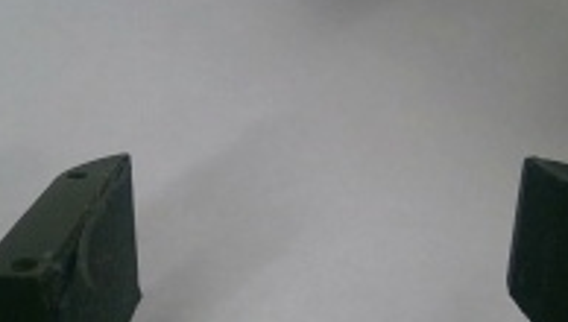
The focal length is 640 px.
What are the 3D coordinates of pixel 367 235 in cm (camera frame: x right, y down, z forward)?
(2.2, 2.0, 17.1)

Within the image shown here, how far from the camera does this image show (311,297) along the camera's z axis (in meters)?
0.156

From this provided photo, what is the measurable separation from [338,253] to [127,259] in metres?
0.076

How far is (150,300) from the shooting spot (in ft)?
0.459

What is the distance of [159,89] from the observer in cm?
16.7

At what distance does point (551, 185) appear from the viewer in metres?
0.097

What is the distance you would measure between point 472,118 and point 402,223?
0.172 ft

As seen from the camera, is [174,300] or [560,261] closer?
[560,261]

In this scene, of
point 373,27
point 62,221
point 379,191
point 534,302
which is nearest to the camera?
point 62,221

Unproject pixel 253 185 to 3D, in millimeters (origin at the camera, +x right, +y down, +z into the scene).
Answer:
(-8, 7, 164)

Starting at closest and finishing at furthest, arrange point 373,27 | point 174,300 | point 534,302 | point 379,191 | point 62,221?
point 62,221 → point 534,302 → point 174,300 → point 379,191 → point 373,27

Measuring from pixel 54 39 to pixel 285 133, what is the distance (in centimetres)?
6.5

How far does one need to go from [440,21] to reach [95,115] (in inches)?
5.05

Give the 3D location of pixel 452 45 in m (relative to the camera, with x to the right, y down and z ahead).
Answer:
(0.057, -0.039, 0.222)

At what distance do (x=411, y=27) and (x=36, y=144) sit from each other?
0.130m

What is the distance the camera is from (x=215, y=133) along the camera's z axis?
16.8 cm

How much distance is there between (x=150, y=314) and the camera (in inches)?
5.44

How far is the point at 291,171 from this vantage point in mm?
171

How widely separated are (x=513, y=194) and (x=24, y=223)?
160 millimetres

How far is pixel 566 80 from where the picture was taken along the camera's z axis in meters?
0.239

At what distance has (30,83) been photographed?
15.4 centimetres

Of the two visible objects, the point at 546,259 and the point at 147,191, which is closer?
the point at 546,259

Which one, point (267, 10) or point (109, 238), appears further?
point (267, 10)
